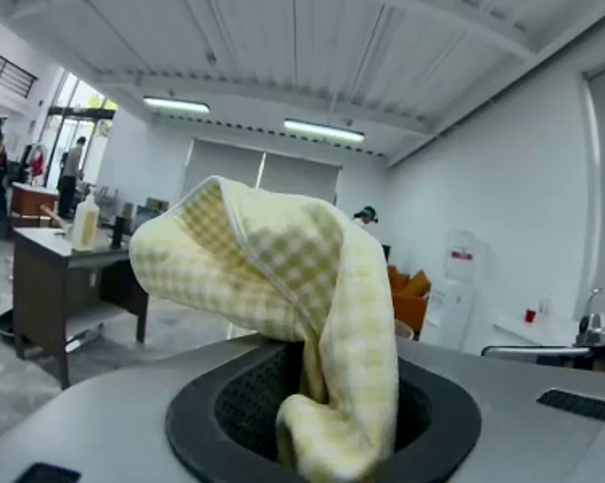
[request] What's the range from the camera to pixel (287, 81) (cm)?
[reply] Close to 268.6 cm.
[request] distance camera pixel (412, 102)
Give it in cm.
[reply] Close to 256.4 cm.
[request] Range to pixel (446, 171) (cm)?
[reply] About 275.7 cm.
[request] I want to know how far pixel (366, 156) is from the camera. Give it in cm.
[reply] It's roughly 418.8 cm from the lens.
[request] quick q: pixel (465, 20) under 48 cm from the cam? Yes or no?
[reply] no
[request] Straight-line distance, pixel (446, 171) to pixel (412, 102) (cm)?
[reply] I get 99.0 cm.
